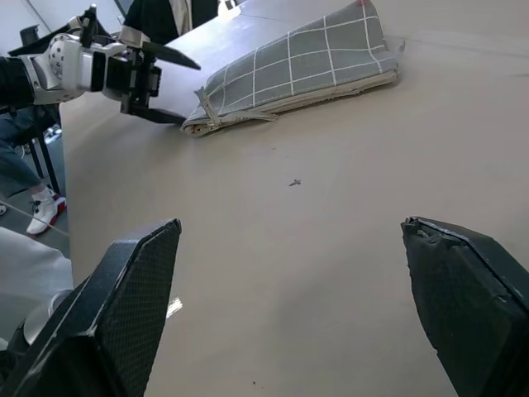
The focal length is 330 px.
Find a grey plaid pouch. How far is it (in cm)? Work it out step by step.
Position in the image: (336, 55)
Edge pixels: (184, 123), (382, 37)
Size in pixels = √((382 − 184)² + (123 − 37)²) = 216 px
Physical size ≈ 20.0 cm
Depth = focal length × physical size / size in pixels = 330 × 20.0 / 216 = 30.6 cm
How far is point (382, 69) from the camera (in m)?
0.253
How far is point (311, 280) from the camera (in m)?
0.160
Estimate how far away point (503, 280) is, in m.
0.061
